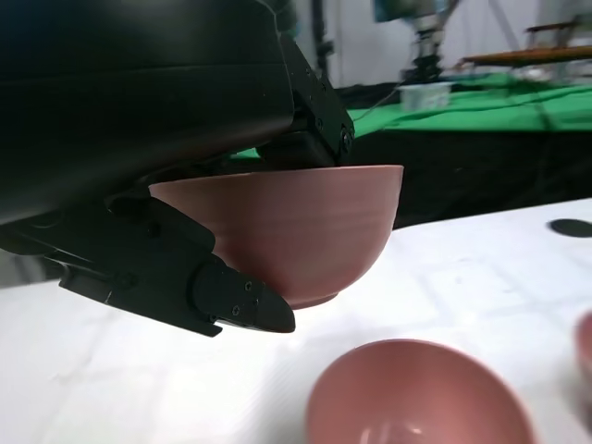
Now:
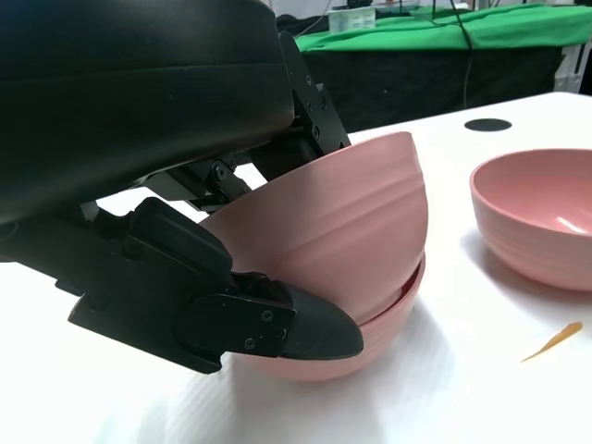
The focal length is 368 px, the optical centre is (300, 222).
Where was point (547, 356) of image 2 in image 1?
out of view
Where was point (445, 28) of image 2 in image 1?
[521, 108]
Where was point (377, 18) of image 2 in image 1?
[450, 93]
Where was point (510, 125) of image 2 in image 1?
out of view
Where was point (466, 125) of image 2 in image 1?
[548, 224]
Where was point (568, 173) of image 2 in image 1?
out of view
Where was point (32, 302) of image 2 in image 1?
[136, 387]
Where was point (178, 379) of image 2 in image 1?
out of view
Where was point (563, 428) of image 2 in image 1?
out of view
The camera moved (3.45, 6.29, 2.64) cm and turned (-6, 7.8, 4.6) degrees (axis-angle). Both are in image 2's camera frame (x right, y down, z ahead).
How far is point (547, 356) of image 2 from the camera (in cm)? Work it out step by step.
Match in image 1: out of view, so can't triangulate
Estimated depth ~ 18.9 cm
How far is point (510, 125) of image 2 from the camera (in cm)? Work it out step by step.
Match in image 1: out of view, so can't triangulate
Estimated depth ~ 50.5 cm
